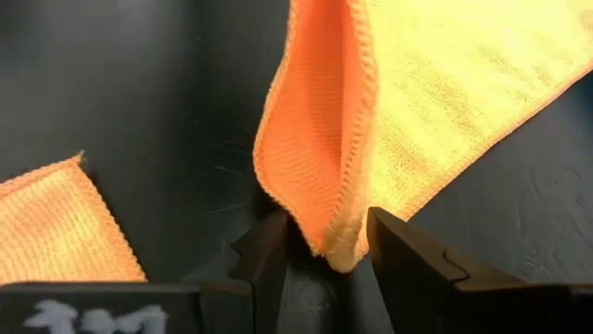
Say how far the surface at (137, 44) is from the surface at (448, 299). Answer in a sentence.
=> The real-world distance between the surface at (137, 44) and the surface at (448, 299) is approximately 18.6 cm.
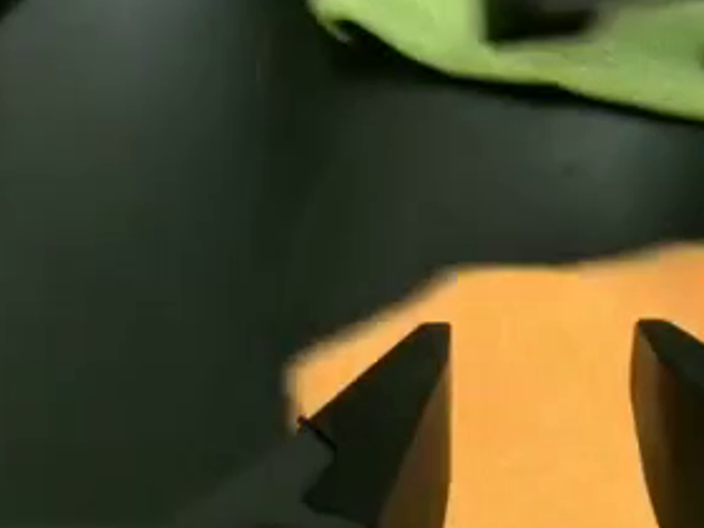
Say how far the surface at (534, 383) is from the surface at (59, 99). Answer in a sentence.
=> The real-world distance between the surface at (534, 383) and the surface at (59, 99) is approximately 16.2 cm.
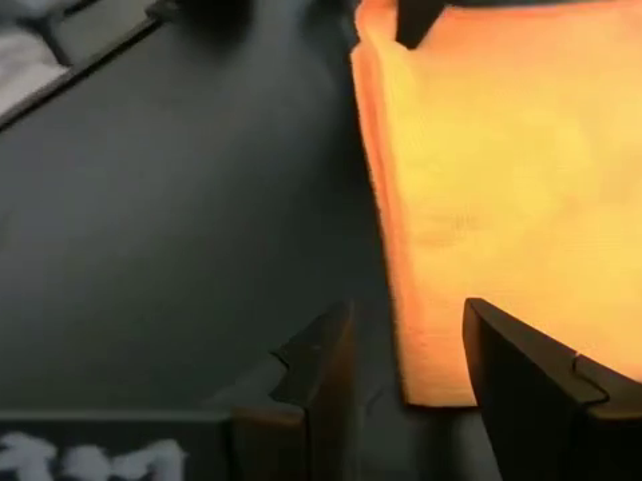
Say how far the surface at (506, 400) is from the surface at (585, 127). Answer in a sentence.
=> The real-world distance between the surface at (506, 400) and the surface at (585, 127) is approximately 14.0 cm.
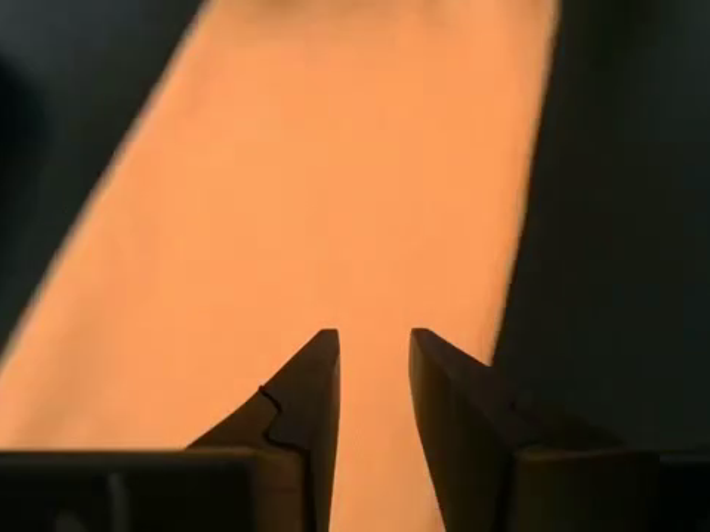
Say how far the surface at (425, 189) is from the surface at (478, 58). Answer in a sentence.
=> The real-world distance between the surface at (425, 189) and the surface at (478, 58) is approximately 8.6 cm.
